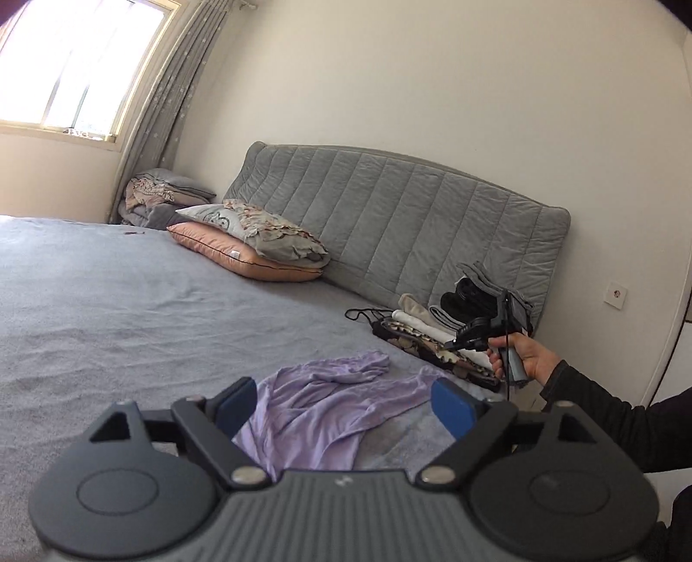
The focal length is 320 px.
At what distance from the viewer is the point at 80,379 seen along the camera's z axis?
0.312 meters

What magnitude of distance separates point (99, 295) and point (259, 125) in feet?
5.822

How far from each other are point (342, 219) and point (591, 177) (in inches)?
44.00

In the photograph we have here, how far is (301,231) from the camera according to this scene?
1227mm

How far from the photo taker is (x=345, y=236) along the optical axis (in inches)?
54.34

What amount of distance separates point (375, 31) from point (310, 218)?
129.9cm

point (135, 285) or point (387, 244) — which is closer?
point (135, 285)

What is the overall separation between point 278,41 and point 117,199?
5.688ft

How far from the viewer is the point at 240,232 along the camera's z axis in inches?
43.25

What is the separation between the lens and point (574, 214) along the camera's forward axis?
1.000 meters

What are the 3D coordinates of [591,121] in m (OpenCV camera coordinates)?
(1.072, -0.795, 0.914)

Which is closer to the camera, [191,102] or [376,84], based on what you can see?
[376,84]

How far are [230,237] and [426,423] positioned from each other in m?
1.000

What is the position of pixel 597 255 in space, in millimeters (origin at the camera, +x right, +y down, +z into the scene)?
(974, -189, 952)

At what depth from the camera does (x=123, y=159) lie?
5.988ft

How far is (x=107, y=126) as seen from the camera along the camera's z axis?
176.9 centimetres

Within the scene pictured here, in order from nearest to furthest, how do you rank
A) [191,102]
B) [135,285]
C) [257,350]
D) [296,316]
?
[257,350] < [135,285] < [296,316] < [191,102]

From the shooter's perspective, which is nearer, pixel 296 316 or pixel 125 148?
pixel 296 316

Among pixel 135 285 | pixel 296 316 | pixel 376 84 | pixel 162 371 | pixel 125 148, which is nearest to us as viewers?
pixel 162 371

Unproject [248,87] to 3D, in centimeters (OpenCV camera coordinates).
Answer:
(-72.1, -164.0, 196.9)

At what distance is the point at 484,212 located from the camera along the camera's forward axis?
1127 mm

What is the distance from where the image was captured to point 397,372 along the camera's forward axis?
725 mm

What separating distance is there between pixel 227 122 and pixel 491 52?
6.184ft
